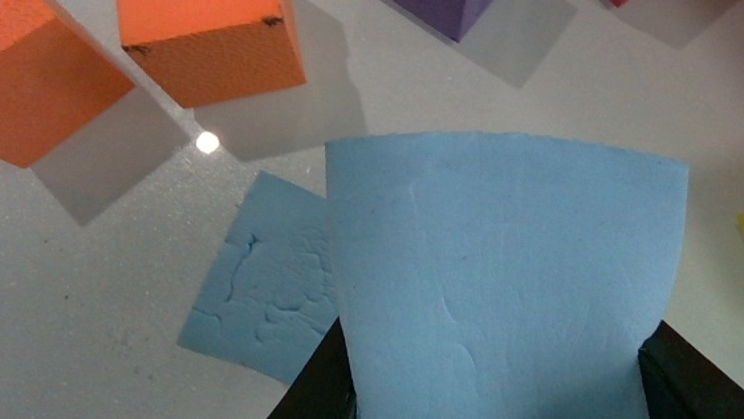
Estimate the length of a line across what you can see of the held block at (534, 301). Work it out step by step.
True size ~ 4.9 cm
Endpoints: (338, 301), (667, 301)
Size in the image = 667 - 338 = 329 px
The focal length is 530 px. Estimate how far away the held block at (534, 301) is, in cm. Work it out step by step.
Depth = focal length * true size / size in the image = 530 * 4.9 / 329 = 7.9 cm
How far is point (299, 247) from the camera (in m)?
0.171
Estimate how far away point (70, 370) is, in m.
0.214
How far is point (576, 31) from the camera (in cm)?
27.4
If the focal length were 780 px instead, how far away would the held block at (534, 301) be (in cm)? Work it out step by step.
Depth = focal length * true size / size in the image = 780 * 4.9 / 329 = 11.6 cm
